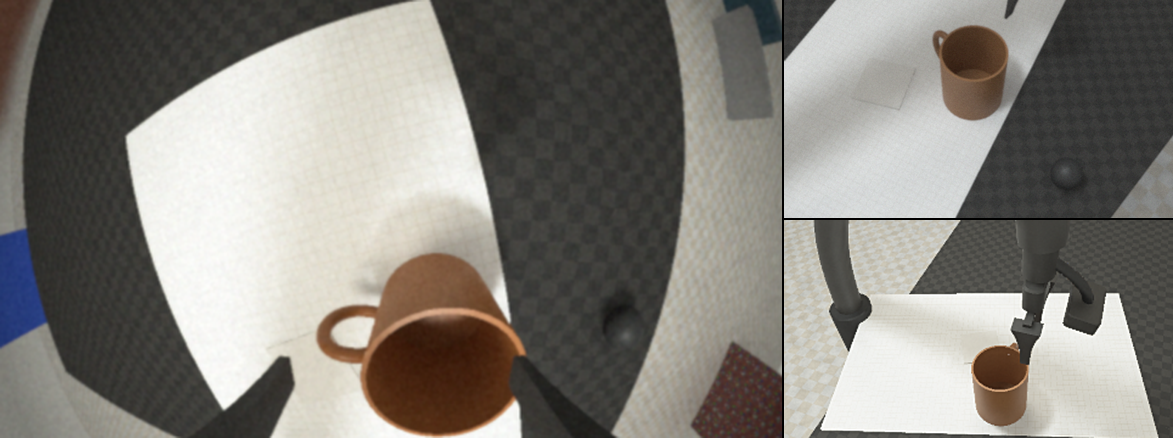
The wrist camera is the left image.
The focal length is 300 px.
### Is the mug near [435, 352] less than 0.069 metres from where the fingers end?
no

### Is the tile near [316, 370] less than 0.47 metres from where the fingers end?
yes

